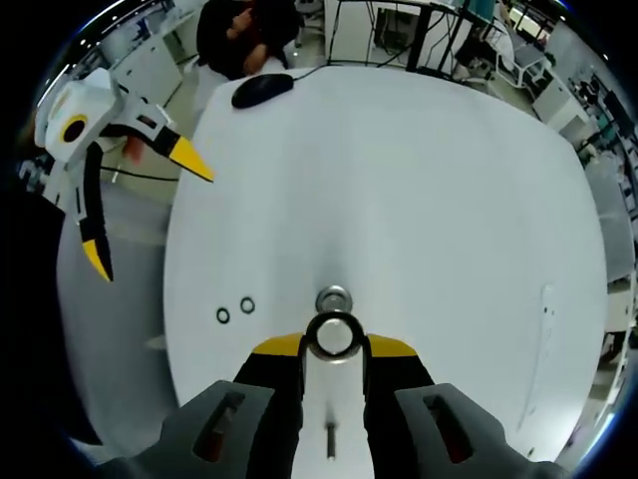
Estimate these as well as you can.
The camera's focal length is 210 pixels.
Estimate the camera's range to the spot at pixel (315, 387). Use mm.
188 millimetres

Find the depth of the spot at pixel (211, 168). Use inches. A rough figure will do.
10 inches

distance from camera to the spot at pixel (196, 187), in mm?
249 millimetres

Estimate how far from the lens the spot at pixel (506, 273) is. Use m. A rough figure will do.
0.21 metres

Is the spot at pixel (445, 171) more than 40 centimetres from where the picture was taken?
no

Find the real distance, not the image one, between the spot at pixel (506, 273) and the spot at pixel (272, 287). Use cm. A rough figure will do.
30 centimetres

